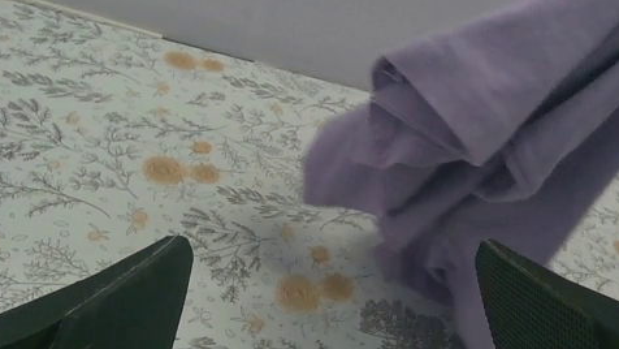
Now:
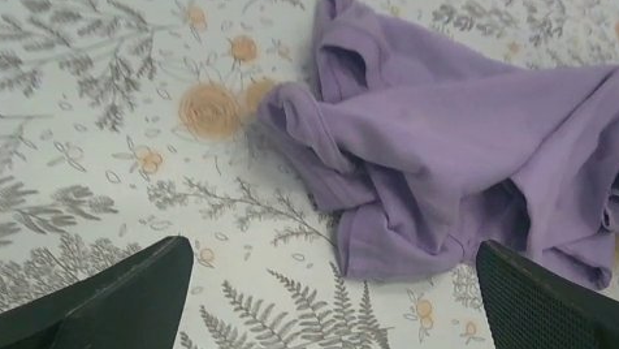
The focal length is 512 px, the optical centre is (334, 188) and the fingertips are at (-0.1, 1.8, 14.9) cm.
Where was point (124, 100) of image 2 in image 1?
[239, 283]
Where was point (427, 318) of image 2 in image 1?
out of view
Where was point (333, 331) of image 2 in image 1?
out of view
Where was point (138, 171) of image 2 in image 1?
[247, 330]
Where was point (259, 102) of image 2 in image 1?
[332, 288]
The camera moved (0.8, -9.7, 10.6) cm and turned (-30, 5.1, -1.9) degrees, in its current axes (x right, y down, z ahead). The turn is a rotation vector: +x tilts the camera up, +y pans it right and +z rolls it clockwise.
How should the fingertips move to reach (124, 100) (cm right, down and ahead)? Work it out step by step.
Same point in image 1: (239, 283)
Lens distortion: small
Without the rotation = (239, 283) rotated by (30, -5.1, 1.9) degrees = (186, 1)
Shift in y = 1 - 100 = -99 px
Pixels from centre = 1 - 188 = -187 px
Depth = (focal length * move down - pixels from centre * move ahead) / shift = (512 * (-9.7) - (-187) * 10.6) / (-99) = (-4966.4 - (-1982.2)) / (-99) = -2984.2 / (-99) = 30.1 cm
Right of the camera = (x - centre x) * depth / focal length = (124 - 334) * 30.1 / 512 = -12.3 cm
Down from the camera = (y - centre y) * depth / focal length = (100 - 188) * 30.1 / 512 = -5.2 cm
From the fingertips = (right, down, depth) - fingertips = (-12.3, -5.2, 30.1) - (-0.1, 1.8, 14.9) = (-12.2, -7.0, 15.2) cm
Is that point where the fingertips would close? no
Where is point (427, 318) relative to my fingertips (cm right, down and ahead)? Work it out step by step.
Same point in image 1: out of view, so can't triangulate
Estimated depth ~ 35.8 cm
Right of the camera = (x - centre x) * depth / focal length = (427 - 334) * 35.8 / 512 = 6.5 cm
Down from the camera = (y - centre y) * depth / focal length = (318 - 188) * 35.8 / 512 = 9.1 cm
From the fingertips = (right, down, depth) - fingertips = (6.5, 9.1, 35.8) - (-0.1, 1.8, 14.9) = (6.6, 7.3, 20.9) cm
Is that point where the fingertips would close? no
